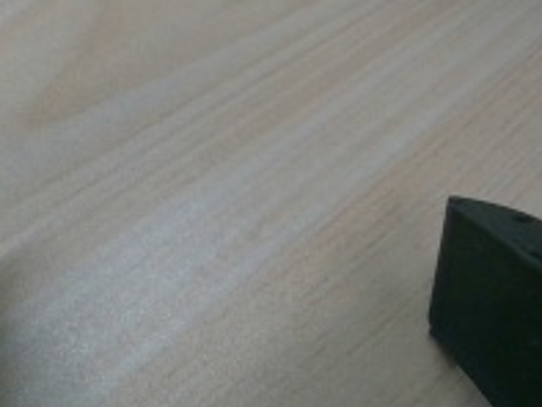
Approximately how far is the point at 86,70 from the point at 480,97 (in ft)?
0.29

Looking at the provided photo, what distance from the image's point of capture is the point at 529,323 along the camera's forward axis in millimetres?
80

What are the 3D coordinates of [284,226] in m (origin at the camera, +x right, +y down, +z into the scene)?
(0.002, 0.005, 0.119)

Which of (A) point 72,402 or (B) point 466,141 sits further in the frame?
(B) point 466,141

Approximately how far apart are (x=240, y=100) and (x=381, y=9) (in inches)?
1.85

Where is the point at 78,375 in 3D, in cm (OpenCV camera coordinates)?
(-3.3, 2.9, 9.7)

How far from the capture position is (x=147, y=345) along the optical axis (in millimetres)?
102

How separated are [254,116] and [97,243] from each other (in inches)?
1.75

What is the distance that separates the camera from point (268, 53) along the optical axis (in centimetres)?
14.0

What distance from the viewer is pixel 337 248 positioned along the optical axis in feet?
0.39

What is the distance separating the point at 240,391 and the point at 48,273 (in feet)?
0.13

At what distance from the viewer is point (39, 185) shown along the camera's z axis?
4.43 inches

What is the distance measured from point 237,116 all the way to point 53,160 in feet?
0.13

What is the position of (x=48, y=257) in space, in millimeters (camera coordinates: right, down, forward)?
(-41, 10, 106)

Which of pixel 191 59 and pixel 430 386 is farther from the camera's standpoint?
pixel 191 59

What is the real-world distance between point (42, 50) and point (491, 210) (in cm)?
9.7

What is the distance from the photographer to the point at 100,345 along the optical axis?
10.1 cm

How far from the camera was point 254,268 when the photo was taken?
0.11 meters

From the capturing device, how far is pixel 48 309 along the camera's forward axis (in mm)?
102

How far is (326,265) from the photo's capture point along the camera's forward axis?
11.7cm

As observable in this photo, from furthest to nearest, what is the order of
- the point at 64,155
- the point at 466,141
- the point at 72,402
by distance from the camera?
the point at 466,141 > the point at 64,155 > the point at 72,402

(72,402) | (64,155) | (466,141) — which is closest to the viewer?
(72,402)

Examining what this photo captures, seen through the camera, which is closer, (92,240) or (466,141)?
(92,240)
